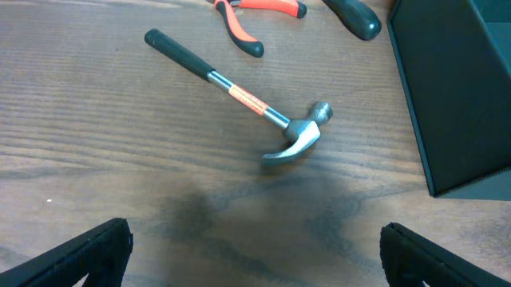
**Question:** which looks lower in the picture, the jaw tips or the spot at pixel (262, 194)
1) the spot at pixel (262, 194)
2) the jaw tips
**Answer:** 2

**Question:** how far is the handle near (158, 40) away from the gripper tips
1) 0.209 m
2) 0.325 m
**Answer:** 1

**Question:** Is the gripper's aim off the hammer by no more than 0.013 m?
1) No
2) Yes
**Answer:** 1

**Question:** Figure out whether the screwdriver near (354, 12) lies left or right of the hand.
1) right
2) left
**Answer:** 1

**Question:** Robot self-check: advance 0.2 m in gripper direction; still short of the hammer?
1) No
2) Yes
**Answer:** 1

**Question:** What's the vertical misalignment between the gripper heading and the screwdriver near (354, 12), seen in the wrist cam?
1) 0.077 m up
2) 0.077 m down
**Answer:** 1

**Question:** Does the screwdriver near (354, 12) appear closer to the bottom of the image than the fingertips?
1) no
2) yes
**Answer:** 1

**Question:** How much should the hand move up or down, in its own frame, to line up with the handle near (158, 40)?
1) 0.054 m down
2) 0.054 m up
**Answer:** 2

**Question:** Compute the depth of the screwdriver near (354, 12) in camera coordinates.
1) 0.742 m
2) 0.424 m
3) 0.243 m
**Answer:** 3

